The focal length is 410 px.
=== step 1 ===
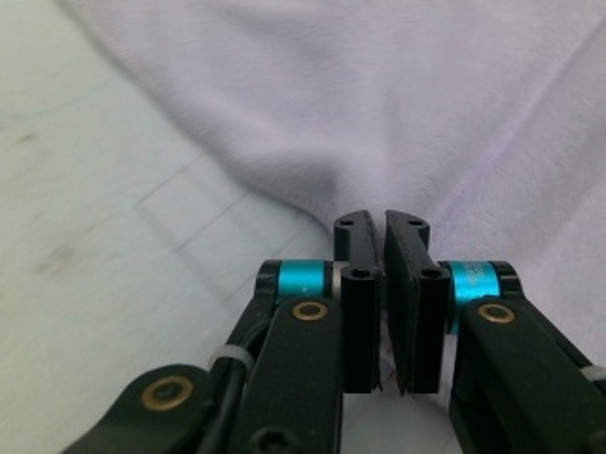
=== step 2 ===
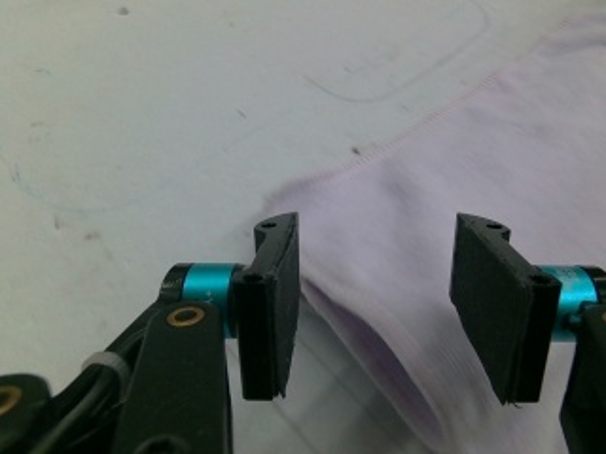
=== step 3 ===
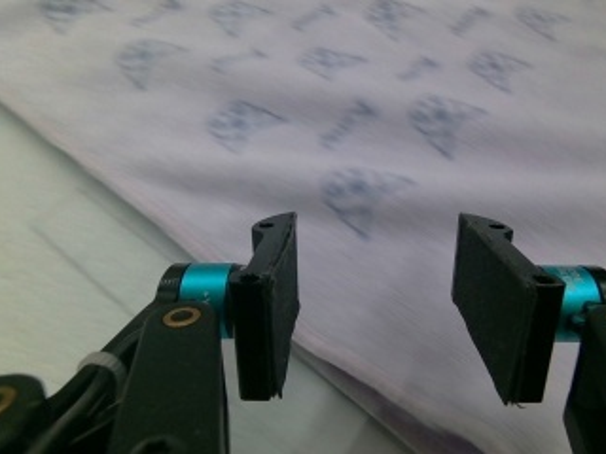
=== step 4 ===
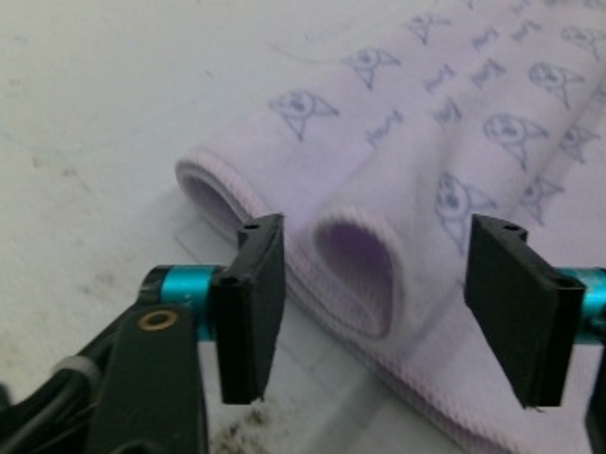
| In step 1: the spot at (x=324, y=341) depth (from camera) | 6.4 cm |
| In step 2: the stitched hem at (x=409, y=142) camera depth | 19.4 cm |
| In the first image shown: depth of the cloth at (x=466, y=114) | 15.0 cm |
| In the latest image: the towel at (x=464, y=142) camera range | 16.9 cm |
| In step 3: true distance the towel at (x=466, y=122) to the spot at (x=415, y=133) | 2.6 cm |
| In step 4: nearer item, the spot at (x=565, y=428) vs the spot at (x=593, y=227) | the spot at (x=565, y=428) |
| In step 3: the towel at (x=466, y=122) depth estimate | 18.0 cm |
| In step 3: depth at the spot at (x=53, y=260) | 14.4 cm |
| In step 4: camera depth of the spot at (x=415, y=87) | 20.0 cm |
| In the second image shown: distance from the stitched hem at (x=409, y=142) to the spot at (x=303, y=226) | 7.0 cm |
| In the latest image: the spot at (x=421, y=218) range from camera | 12.5 cm |
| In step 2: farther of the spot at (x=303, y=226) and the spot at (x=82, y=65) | the spot at (x=82, y=65) |
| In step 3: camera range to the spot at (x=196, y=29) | 21.4 cm |
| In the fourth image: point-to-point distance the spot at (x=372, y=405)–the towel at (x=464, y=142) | 11.1 cm |
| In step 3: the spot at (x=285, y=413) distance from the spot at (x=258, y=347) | 5.1 cm |
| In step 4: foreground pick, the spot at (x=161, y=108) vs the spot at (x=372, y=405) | the spot at (x=372, y=405) |
